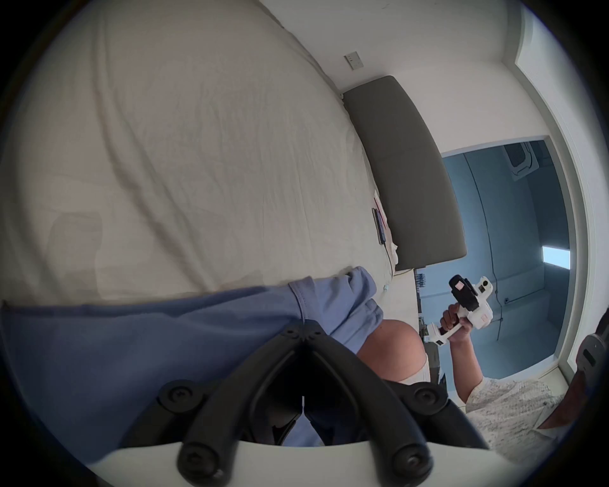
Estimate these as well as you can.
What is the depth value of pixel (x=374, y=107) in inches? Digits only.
40.2
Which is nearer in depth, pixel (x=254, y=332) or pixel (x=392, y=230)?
pixel (x=254, y=332)
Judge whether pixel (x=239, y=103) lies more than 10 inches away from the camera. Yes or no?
no
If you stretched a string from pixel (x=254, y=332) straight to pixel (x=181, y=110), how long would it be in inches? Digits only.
7.7
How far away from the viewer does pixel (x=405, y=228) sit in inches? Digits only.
38.9
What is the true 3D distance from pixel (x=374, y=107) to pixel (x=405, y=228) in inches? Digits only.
36.5
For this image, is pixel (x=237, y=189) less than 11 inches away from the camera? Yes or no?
yes
